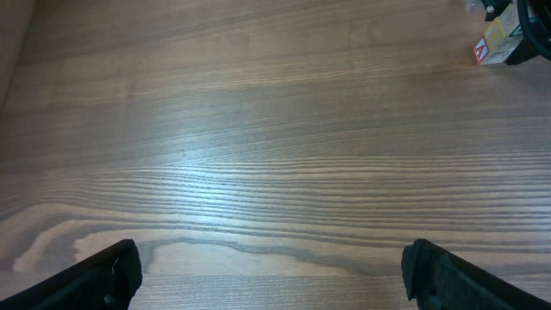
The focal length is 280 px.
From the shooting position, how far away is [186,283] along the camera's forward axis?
1.194 feet

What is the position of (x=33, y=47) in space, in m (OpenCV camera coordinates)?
(-0.487, -0.216, 0.554)

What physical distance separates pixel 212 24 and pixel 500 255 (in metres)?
0.534

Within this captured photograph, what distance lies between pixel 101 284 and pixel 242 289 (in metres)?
0.306

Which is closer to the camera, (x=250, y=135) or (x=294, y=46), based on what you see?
(x=250, y=135)

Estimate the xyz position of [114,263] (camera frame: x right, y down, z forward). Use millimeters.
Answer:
(-47, 32, 81)

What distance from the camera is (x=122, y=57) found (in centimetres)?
50.5

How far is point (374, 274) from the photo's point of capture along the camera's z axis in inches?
12.99

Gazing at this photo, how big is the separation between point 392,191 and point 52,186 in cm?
51.6

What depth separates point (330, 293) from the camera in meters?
0.332

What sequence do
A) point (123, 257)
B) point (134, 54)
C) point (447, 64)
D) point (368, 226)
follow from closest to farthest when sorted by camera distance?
point (123, 257) < point (368, 226) < point (447, 64) < point (134, 54)

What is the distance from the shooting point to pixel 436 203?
341 mm

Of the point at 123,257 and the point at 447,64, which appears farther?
the point at 447,64

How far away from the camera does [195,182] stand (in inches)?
15.93

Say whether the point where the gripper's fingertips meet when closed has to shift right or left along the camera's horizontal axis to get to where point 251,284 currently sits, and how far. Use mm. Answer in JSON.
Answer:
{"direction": "left", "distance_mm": 30}

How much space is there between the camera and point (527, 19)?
29.0 centimetres

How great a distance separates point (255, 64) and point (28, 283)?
0.469 metres

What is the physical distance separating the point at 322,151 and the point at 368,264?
6.06 inches

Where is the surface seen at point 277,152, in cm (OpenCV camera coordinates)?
(0.1, -0.4, 39.6)

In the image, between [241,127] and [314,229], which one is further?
[241,127]

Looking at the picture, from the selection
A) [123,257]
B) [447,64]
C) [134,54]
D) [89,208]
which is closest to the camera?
[123,257]

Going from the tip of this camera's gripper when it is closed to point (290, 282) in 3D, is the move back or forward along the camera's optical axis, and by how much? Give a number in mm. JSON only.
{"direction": "forward", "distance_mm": 248}

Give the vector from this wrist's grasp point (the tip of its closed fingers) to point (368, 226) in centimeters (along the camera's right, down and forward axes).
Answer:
(11.6, 5.4, 25.2)

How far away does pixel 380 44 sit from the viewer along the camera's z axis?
0.421m

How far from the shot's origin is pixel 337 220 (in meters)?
0.355

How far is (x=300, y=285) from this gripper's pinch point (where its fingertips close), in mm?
277

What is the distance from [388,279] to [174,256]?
0.903 ft
